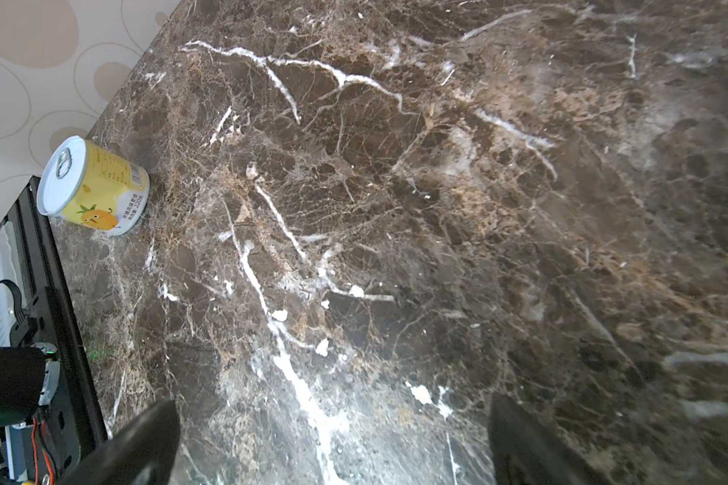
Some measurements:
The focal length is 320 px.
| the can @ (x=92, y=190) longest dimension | 9.9 centimeters |
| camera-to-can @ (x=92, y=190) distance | 28.9 centimeters |
